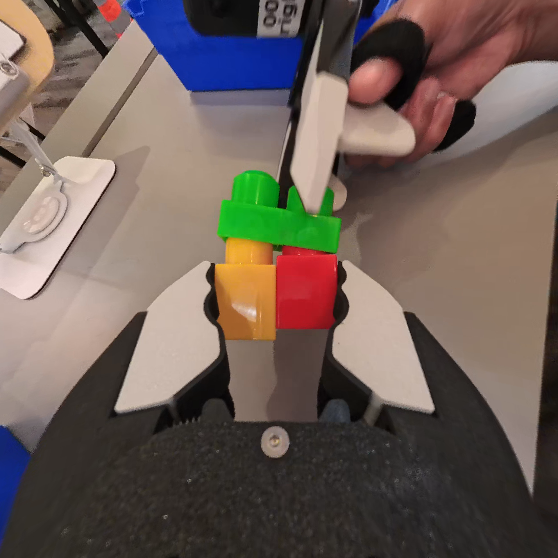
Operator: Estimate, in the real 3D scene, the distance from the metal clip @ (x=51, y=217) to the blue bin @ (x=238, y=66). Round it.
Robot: 0.33 m
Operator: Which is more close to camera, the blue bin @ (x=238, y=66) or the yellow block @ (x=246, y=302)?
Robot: The yellow block
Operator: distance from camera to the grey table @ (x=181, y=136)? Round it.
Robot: 0.33 m
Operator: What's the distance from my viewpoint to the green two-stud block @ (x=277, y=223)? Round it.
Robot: 0.12 m
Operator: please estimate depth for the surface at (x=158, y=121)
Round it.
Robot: 0.36 m
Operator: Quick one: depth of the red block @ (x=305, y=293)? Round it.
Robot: 0.12 m
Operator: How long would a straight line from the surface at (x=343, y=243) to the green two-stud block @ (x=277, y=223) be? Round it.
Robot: 0.10 m
